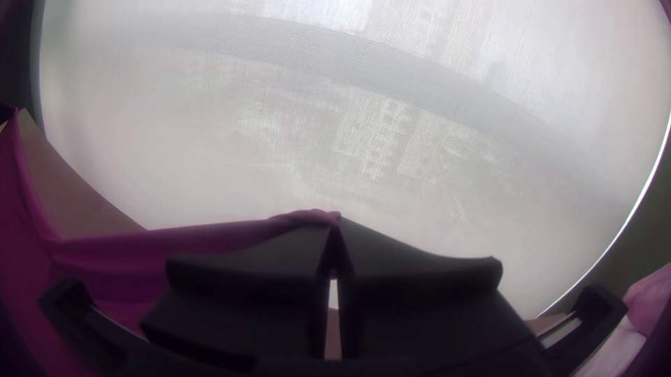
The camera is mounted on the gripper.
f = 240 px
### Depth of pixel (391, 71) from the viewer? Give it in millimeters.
258 mm

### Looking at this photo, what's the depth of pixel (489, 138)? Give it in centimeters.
26.3 cm

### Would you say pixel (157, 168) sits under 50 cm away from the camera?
Yep

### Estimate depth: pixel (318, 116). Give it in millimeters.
273 mm

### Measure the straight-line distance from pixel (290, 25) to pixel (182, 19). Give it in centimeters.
16.9 cm

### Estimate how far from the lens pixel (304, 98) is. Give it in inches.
10.7 in

